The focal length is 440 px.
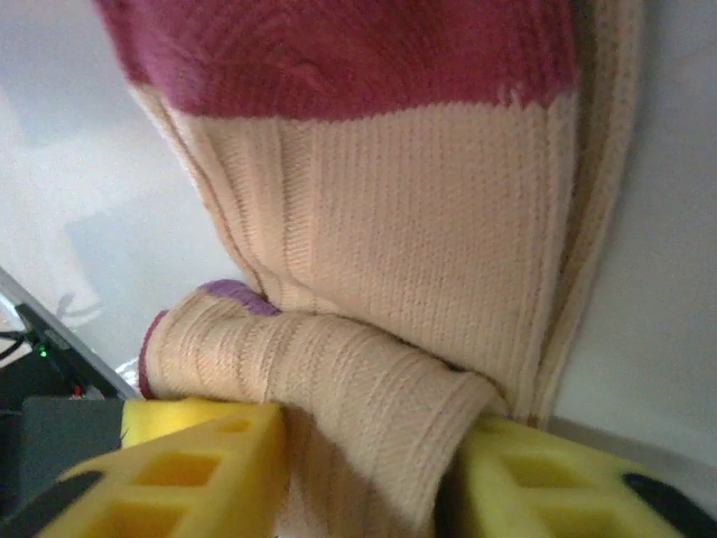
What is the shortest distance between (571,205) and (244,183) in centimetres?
6.2

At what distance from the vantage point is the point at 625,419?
7.5 cm

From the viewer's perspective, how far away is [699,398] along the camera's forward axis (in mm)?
65

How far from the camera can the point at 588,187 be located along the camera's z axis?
0.061 meters

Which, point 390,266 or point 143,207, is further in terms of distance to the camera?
point 143,207

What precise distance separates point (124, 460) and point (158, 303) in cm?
14.0

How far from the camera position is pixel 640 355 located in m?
0.068

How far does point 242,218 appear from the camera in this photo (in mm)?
97

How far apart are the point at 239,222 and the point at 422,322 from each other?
0.046 metres

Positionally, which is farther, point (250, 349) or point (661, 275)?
point (250, 349)

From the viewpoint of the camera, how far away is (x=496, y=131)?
0.063 meters

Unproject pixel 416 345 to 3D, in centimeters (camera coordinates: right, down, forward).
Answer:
(1.2, 1.5, 8.5)

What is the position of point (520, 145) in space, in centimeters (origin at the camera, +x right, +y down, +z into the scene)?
(2.3, -1.7, 6.2)

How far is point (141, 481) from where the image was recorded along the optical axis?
64 millimetres

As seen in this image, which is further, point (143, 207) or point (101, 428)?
point (143, 207)

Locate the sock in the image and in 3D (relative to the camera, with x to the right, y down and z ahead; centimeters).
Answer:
(415,202), at (1.0, -1.2, 7.7)

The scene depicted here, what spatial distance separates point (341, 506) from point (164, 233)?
0.117 meters

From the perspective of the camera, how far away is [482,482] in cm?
6.4
